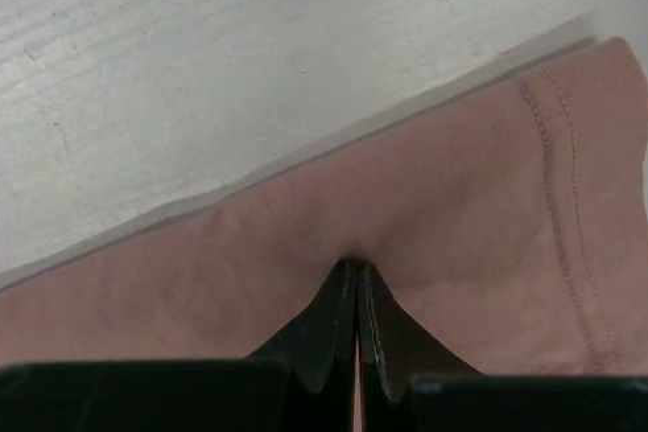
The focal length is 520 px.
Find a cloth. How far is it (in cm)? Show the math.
Location: (492, 206)
Opposite edges: (34, 277), (643, 205)
Span in the image = √((643 − 34)² + (277 − 205)²) = 613 px
Real span ≈ 17.4 cm
Depth = focal length × real span ÷ span in the image = 520 × 17.4 ÷ 613 = 14.8 cm
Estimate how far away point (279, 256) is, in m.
0.142
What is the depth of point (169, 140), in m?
0.134
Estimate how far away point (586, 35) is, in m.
0.131
